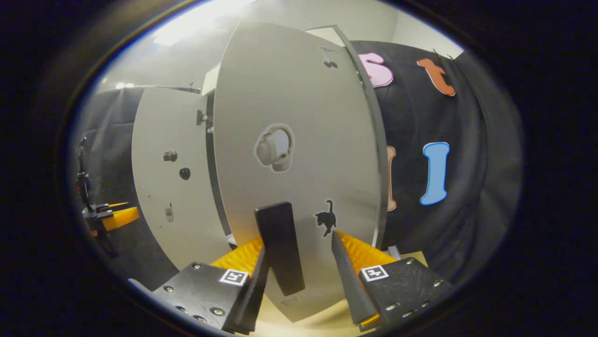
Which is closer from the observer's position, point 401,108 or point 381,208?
point 381,208

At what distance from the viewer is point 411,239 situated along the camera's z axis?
49.3 centimetres

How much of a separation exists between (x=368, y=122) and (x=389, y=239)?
2.037 ft

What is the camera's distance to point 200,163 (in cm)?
39.7

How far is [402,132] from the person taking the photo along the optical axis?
1.473ft

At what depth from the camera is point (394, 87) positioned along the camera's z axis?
16.47 inches

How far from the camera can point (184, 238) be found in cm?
29.2

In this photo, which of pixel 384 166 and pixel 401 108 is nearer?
pixel 384 166

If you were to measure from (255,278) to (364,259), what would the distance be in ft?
0.252

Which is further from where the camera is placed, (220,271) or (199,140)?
(199,140)

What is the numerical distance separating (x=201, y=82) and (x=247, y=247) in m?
1.300

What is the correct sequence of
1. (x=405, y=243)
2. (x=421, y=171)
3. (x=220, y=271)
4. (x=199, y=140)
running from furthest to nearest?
(x=405, y=243), (x=421, y=171), (x=199, y=140), (x=220, y=271)

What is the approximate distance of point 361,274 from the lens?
0.208 feet

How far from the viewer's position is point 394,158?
48.0 cm

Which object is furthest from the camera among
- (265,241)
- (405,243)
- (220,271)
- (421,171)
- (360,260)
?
(405,243)

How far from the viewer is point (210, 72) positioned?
0.374 meters

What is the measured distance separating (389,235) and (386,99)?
64.9 cm

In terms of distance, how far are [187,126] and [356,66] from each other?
1.583ft

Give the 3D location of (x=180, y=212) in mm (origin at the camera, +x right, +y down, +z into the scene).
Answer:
(-335, 129, 305)

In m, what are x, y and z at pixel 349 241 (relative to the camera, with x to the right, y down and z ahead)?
(0.044, 0.070, 0.115)

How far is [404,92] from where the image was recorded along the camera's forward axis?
15.98 inches

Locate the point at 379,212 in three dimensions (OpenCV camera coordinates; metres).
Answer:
(0.150, 0.088, 0.248)

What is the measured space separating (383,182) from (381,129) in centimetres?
10.7
